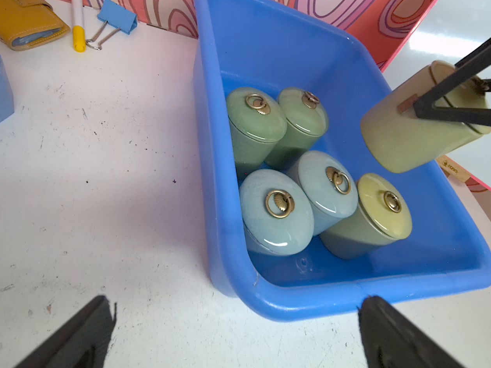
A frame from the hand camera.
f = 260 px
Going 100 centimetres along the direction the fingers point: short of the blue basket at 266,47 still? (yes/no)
No.

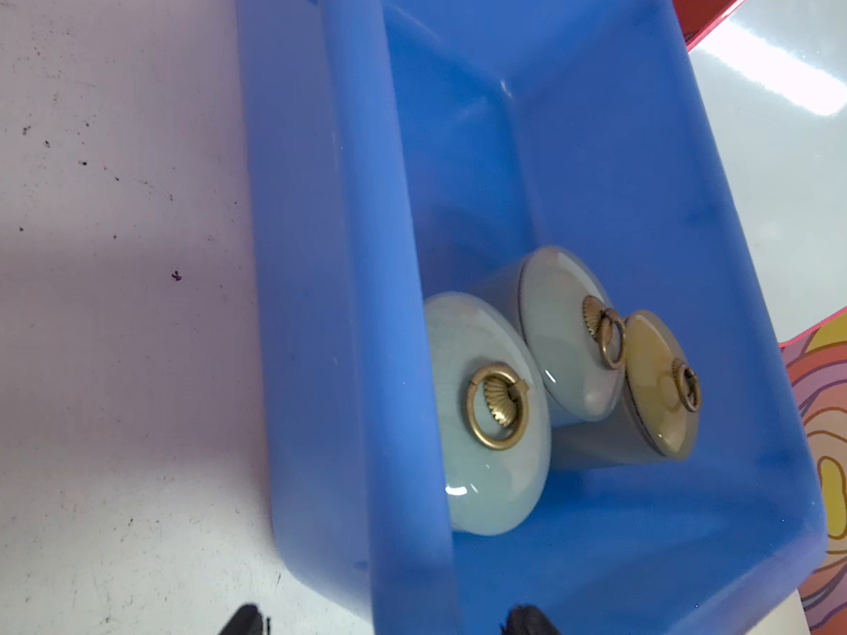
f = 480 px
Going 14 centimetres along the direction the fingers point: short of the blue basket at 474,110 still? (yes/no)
Yes.

